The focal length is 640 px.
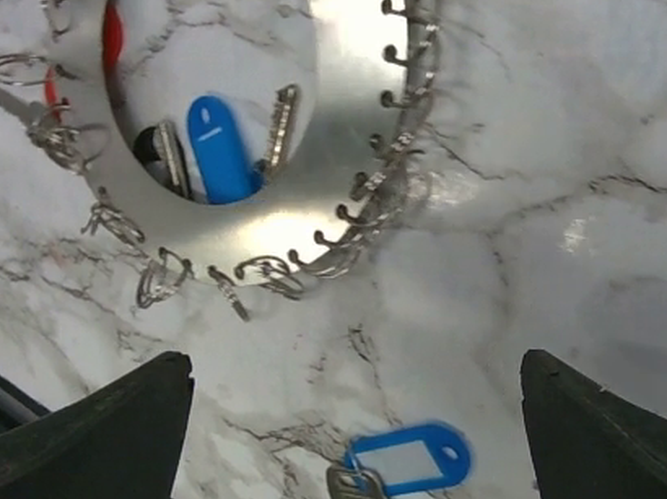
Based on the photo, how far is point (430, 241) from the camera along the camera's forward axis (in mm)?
179

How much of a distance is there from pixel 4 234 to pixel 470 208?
23.2 cm

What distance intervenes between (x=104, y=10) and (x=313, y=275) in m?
0.117

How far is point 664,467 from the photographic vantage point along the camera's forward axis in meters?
0.075

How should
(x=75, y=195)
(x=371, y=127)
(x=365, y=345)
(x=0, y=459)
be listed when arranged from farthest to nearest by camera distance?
(x=75, y=195), (x=365, y=345), (x=371, y=127), (x=0, y=459)

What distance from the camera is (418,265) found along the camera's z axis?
18.3 cm

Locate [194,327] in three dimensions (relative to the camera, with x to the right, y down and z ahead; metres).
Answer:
(-0.053, 0.030, 0.247)

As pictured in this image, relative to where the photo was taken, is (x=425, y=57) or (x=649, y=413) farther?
(x=425, y=57)

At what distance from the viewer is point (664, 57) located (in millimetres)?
135

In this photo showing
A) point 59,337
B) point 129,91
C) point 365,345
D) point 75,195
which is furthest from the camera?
point 59,337

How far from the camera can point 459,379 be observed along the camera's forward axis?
186 millimetres

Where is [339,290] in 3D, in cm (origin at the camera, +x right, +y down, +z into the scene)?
(0.2, 1.3, 20.2)

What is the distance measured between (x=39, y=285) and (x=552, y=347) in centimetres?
23.4

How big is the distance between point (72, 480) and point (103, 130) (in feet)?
0.524

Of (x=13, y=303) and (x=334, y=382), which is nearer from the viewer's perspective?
(x=334, y=382)

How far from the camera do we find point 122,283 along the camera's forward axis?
10.41 inches

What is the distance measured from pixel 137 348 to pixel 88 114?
0.097 metres

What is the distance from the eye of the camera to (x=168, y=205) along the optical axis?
219 mm

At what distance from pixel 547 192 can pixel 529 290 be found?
0.088 ft

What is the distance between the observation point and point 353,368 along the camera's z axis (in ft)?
0.680

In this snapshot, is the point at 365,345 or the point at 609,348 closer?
the point at 609,348

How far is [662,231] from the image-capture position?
0.144 meters

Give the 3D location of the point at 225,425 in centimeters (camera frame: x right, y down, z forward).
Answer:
(-4.2, 6.9, 25.2)
